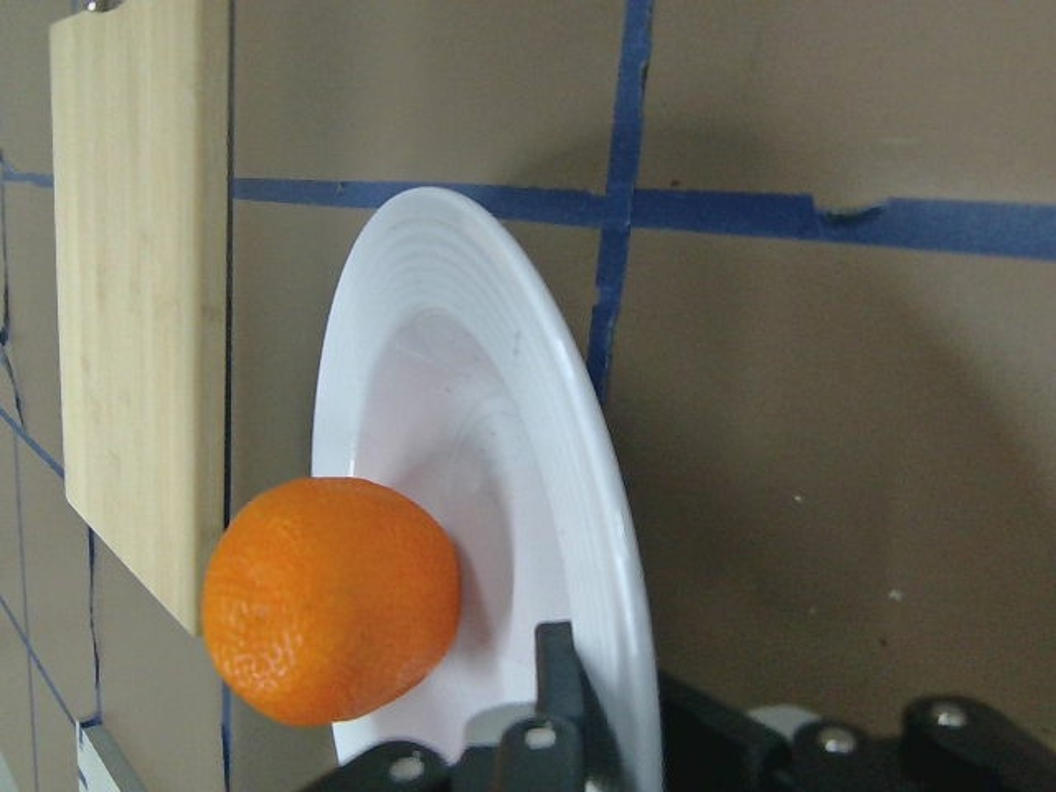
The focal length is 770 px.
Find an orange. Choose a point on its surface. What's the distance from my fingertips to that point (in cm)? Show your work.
Where the fingertips would meet: pixel (587, 672), depth: about 16.0 cm
Orange: pixel (332, 589), depth: about 19.9 cm
Ahead = object depth - fingertip depth = 19.9 - 16.0 = 3.9 cm
Right of the fingertips: about -6.3 cm
Down from the fingertips: about -0.7 cm
Straight-line distance = sqrt(ahead^2 + right^2 + down^2) = sqrt(3.9^2 + (-6.3)^2 + (-0.7)^2) = 7.4 cm
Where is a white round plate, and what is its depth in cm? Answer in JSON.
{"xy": [456, 400], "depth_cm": 21.2}
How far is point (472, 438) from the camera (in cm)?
21.1
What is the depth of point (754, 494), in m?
0.182
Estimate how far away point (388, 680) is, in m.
0.207
